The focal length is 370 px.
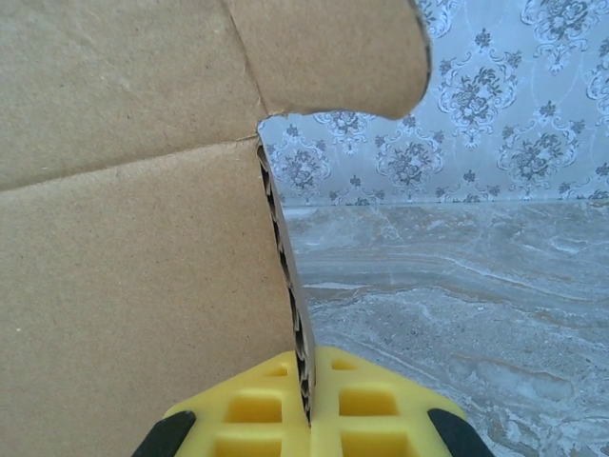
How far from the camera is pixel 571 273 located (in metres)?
0.282

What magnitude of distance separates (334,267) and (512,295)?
14.3cm

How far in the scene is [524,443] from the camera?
205 mm

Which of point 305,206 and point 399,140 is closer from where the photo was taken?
point 399,140

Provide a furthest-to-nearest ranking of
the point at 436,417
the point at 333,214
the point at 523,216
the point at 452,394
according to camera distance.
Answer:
1. the point at 333,214
2. the point at 523,216
3. the point at 452,394
4. the point at 436,417

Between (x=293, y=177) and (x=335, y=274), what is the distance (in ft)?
0.457

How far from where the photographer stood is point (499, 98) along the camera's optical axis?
0.321 m

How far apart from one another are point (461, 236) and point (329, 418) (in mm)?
306

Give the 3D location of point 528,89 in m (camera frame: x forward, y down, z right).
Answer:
(0.311, -0.118, 0.188)

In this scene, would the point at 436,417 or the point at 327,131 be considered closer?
the point at 436,417

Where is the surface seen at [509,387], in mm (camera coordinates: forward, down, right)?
(228, 99, 126)

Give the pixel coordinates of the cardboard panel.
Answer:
(133, 286)

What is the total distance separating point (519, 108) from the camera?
0.322 m

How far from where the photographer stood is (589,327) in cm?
24.7

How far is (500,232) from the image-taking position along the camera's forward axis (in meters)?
0.328

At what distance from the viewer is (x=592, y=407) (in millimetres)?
212

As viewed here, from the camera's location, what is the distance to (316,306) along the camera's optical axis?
30.7 centimetres

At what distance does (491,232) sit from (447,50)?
16.0 cm
